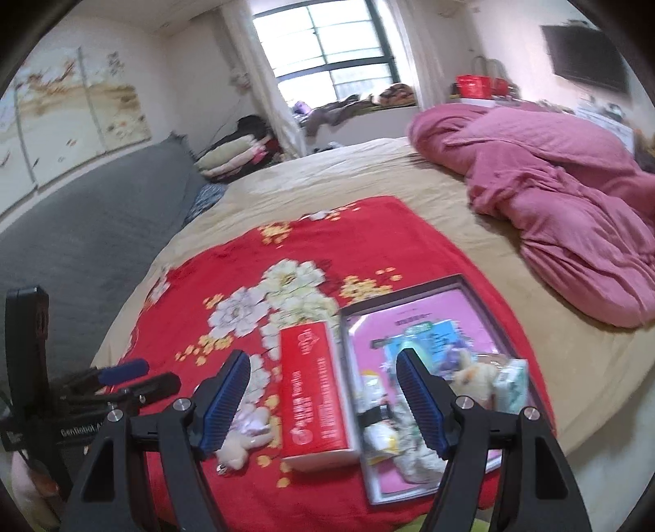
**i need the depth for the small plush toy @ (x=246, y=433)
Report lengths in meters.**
0.287 meters from the camera.

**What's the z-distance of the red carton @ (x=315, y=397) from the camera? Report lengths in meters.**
0.253 meters, roughly.

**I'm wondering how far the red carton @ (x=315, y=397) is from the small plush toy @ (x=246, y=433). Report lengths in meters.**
0.129 meters

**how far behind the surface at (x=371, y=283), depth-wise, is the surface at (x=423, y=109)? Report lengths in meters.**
1.745 meters farther.

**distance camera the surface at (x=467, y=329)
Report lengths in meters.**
Approximately 0.342 meters.

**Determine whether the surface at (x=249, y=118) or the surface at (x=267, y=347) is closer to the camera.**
Pretty sure it's the surface at (x=267, y=347).

